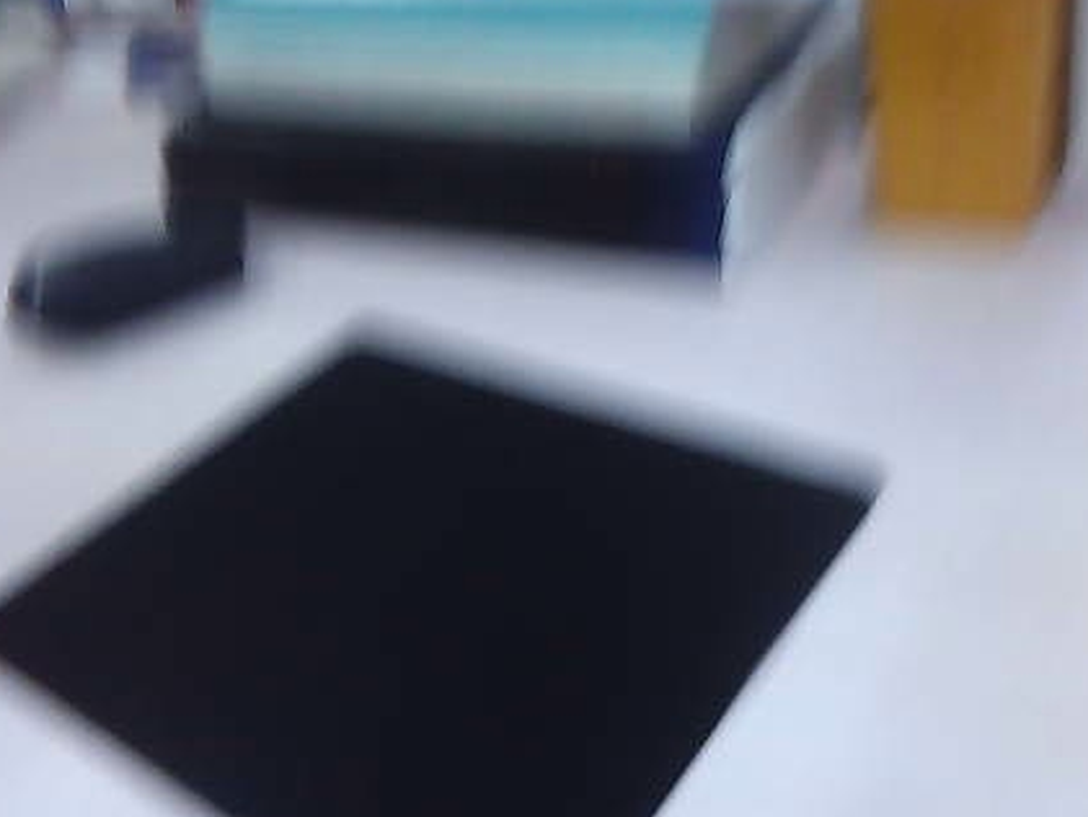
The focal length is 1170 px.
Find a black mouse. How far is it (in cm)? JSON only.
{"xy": [78, 290], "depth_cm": 47.4}
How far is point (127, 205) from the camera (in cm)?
59.3
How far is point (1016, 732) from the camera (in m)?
0.27
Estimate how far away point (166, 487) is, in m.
0.40
